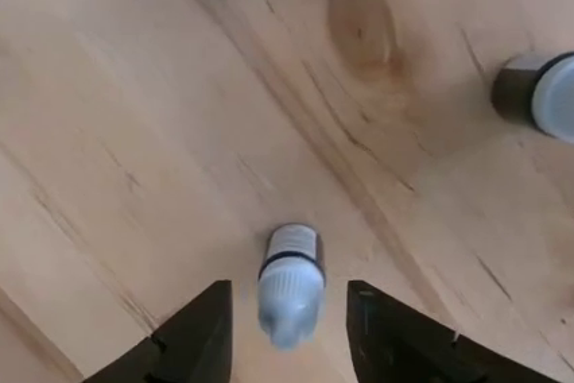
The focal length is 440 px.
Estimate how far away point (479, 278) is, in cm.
13.5
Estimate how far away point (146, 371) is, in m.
0.063
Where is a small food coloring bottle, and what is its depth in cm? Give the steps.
Location: (289, 282)
Endpoints: (258, 285), (324, 285)
Size in pixels = 324 - 258 = 66 px
Real size ≈ 1.7 cm
Distance = focal length * real size / size in pixels = 440 * 1.7 / 66 = 11.3 cm
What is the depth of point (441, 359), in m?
0.066
